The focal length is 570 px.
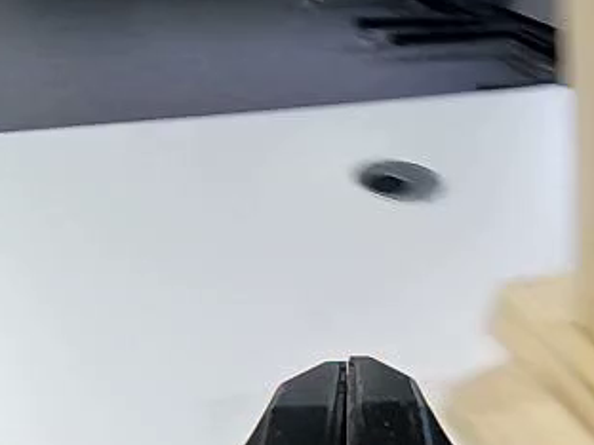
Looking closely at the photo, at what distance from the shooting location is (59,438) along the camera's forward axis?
21.4cm

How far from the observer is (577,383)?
196 millimetres

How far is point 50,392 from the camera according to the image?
233mm

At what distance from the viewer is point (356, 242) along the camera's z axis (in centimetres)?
33.2

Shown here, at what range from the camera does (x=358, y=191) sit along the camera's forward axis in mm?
384

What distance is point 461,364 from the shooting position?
0.244 m

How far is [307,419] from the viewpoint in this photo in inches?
2.85
